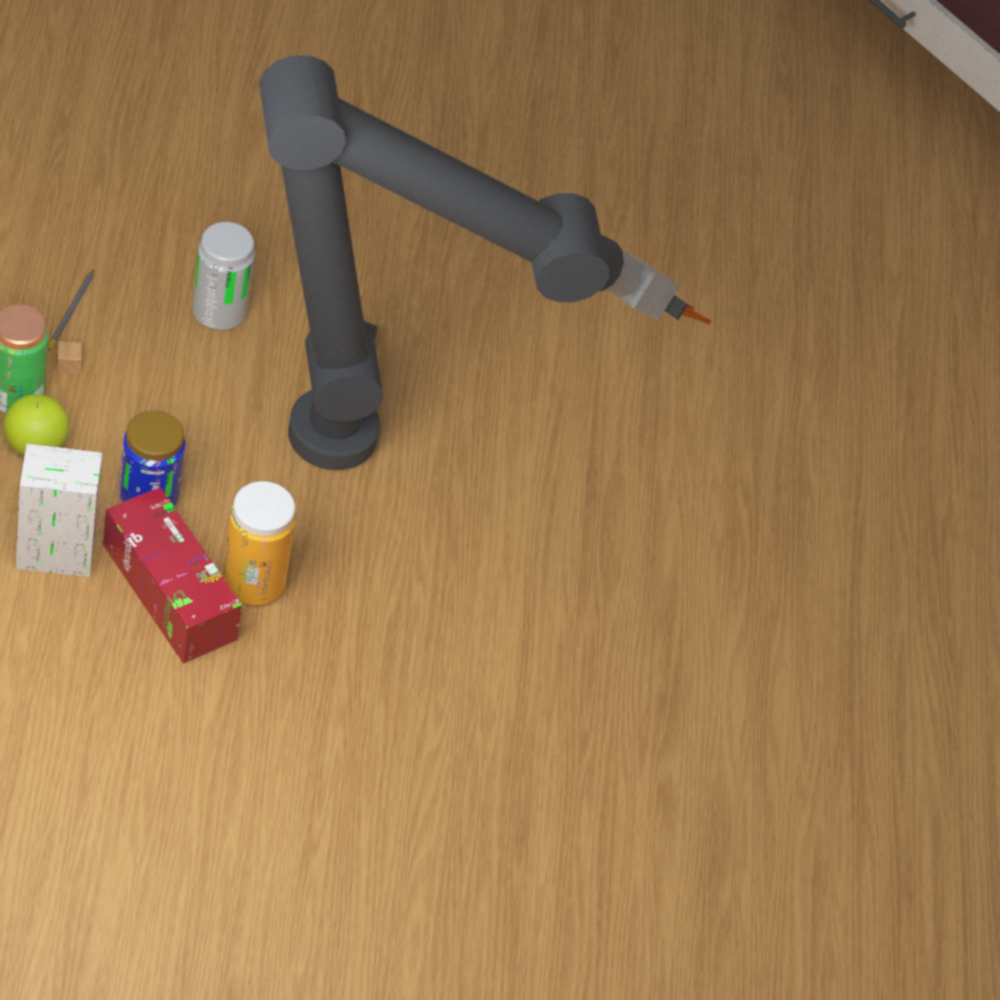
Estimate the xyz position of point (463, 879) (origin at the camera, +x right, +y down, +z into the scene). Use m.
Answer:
(-0.041, 0.422, 3.540)

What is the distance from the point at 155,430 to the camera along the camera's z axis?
12.171 feet

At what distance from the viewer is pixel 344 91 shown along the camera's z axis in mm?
4268

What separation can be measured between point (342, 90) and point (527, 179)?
28.2cm

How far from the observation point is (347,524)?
3820 mm

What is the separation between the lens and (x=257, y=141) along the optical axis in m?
4.187

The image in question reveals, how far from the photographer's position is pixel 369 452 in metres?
3.872

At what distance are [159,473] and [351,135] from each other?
0.517m

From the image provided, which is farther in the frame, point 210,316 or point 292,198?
point 210,316

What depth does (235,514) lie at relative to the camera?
11.892 ft

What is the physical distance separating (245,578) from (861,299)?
979mm

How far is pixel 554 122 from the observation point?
14.076ft

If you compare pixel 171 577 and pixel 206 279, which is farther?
pixel 206 279

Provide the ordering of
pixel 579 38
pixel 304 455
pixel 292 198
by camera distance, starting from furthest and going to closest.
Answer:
pixel 579 38 → pixel 304 455 → pixel 292 198

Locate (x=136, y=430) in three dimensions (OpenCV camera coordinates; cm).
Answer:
(-42.4, -8.1, 370.6)

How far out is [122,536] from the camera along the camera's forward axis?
3678 mm

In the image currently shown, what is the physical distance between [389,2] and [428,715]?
3.874ft

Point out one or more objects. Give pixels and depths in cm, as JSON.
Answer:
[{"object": "jar", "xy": [152, 456], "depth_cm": 369.2}]
